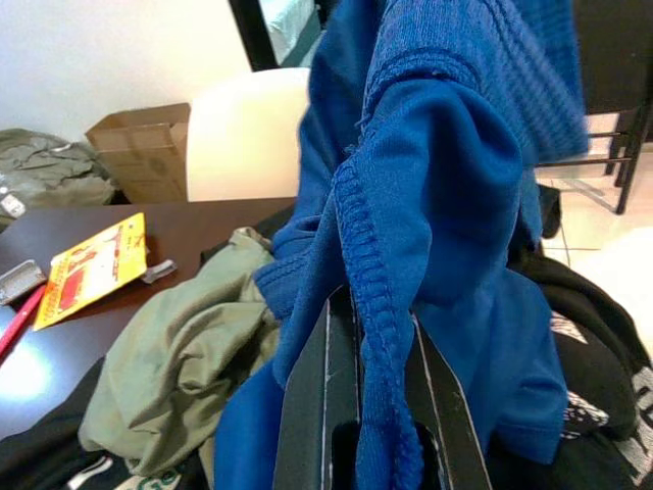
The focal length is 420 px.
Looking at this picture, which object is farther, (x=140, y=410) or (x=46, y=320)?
(x=46, y=320)

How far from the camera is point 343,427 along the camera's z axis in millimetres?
65

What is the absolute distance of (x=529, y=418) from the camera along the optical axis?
0.711ft

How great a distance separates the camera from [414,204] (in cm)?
7.8

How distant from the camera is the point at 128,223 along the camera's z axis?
1.748ft

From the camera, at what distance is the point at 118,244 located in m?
0.506

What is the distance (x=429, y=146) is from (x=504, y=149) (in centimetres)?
2.1

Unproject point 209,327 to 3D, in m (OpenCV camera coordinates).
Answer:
(-0.080, 0.056, 0.276)

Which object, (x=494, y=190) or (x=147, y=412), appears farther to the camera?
(x=147, y=412)

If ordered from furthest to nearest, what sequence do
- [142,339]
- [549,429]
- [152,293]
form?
[152,293], [142,339], [549,429]

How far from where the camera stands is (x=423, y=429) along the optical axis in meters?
0.065

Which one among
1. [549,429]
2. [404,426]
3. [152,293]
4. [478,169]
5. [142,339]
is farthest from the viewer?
[152,293]

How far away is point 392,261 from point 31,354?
0.494 meters

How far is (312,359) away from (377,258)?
0.023 metres

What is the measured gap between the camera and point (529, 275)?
307mm

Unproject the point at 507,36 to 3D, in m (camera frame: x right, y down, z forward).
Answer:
(0.051, -0.060, 0.117)

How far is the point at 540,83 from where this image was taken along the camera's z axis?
0.120 metres

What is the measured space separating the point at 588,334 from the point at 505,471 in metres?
0.107

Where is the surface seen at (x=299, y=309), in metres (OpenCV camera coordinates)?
(-0.008, 0.017, 0.107)

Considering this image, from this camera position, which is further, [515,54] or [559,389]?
[559,389]

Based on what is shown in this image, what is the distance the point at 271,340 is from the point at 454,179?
195mm

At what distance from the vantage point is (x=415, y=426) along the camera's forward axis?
2.55 inches
